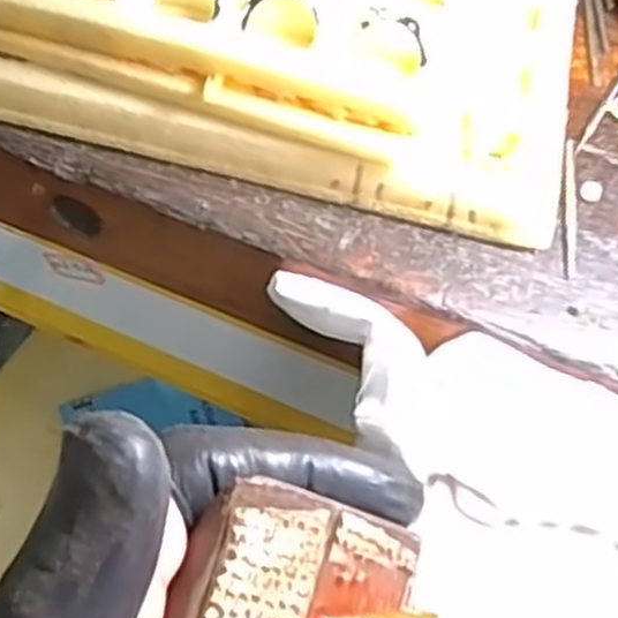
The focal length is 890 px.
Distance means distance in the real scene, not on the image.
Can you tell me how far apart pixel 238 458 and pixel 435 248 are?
7.4cm

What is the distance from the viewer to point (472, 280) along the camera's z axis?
22.1cm

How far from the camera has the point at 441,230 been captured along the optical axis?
0.742 feet

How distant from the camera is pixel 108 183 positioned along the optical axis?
0.744ft

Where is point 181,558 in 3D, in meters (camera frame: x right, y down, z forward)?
(-0.025, 0.047, 0.179)

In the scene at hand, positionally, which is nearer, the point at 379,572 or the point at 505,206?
the point at 379,572

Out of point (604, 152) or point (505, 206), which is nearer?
point (505, 206)

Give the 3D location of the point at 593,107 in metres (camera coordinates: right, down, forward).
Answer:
(0.076, -0.055, 0.250)

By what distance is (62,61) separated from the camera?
8.54 inches

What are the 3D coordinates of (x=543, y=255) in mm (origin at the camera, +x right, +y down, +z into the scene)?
(55, -14, 226)

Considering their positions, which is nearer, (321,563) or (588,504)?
(321,563)

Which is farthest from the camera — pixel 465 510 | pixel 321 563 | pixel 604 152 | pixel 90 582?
pixel 604 152

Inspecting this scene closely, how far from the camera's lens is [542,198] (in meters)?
0.228

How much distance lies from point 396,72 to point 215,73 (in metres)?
0.042

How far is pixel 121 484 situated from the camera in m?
0.131

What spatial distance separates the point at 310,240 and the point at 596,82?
0.097 m

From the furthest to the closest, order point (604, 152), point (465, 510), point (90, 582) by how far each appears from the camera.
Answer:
point (604, 152)
point (465, 510)
point (90, 582)

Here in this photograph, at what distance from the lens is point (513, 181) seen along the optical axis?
0.740 feet

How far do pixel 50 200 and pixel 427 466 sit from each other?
0.122 metres

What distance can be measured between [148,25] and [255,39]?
1.03 inches

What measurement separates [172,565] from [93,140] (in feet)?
0.359

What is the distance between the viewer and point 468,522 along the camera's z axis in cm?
20.8

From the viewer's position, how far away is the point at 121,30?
0.204 metres
